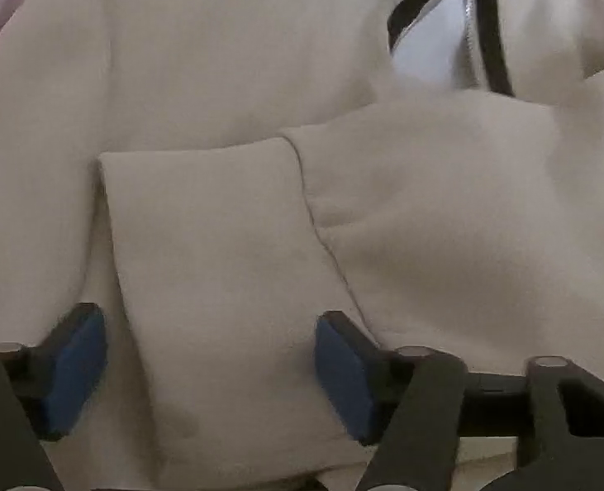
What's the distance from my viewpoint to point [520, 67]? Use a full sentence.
The camera depth at point [520, 67] is 30.9 cm.
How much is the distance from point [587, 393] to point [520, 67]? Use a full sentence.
Point [520, 67] lies at a distance from point [587, 393] of about 25.7 cm.
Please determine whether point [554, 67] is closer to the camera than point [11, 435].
No
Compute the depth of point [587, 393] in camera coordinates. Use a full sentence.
Relative to the camera, point [587, 393] sits at a depth of 9.1 cm.
